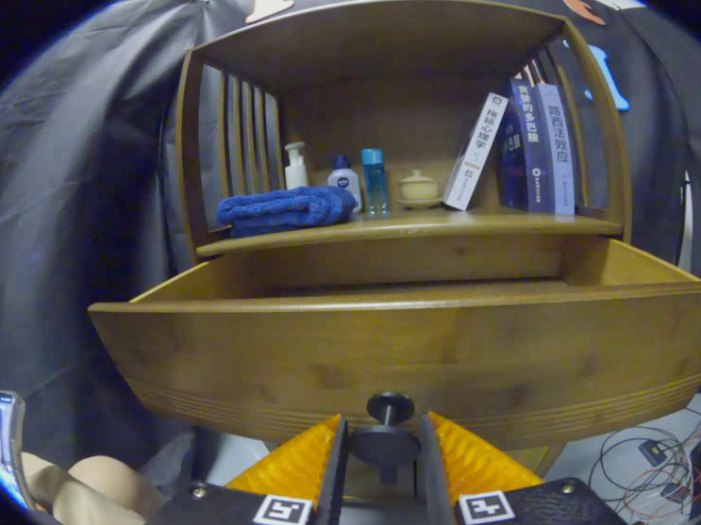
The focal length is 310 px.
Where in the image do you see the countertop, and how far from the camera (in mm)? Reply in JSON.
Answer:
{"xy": [407, 225], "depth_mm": 320}

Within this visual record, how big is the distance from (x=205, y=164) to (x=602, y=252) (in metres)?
0.894

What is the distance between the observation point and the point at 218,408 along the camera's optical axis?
0.669 feet

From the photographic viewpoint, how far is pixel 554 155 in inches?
13.99

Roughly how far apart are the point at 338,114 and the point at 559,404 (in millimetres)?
710

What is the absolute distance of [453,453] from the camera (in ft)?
0.291

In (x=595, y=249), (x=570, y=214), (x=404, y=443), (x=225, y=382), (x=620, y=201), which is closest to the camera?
(x=404, y=443)

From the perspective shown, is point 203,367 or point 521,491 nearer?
point 521,491

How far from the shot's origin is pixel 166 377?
21.1 cm

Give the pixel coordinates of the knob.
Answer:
(388, 427)

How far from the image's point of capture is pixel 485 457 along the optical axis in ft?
0.267

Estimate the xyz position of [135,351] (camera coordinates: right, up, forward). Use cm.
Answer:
(-19.5, -7.9, 21.5)

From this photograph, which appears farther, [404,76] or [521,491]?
[404,76]

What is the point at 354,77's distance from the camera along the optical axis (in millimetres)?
581

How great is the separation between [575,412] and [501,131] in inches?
21.54

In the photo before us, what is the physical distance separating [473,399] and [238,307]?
151mm

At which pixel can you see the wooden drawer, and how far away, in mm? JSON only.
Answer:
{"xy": [417, 347], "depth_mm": 149}

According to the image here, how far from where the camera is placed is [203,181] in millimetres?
758

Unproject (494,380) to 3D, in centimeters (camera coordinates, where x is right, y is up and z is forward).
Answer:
(7.9, -7.3, 14.4)

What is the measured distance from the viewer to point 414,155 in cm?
62.0
